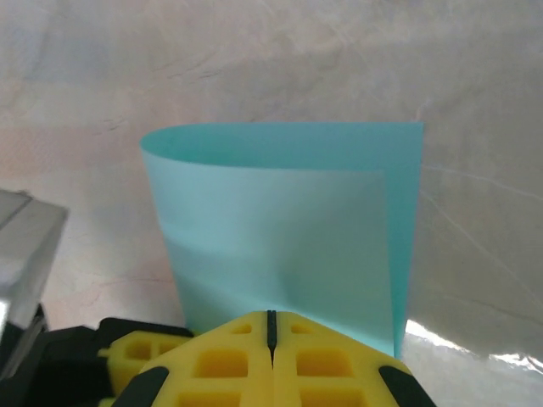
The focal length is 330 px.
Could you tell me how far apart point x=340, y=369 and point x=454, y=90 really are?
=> approx 7 centimetres
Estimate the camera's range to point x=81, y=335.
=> It's roughly 13 centimetres from the lens.
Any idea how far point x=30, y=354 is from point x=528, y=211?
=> Somewhere around 16 centimetres.
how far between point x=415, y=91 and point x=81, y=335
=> They're about 14 centimetres apart.
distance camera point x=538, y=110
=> Roughly 7 centimetres.
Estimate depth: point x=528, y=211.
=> Approximately 7 centimetres.
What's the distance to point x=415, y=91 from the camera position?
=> The depth is 8 centimetres.
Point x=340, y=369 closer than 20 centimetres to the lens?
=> yep
